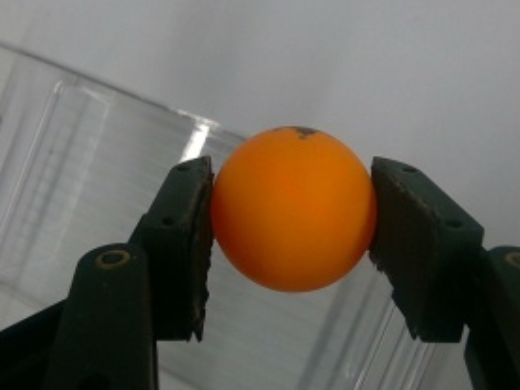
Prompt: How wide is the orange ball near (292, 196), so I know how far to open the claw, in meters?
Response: Around 0.03 meters.

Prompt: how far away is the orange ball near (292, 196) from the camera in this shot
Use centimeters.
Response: Around 8 centimeters.

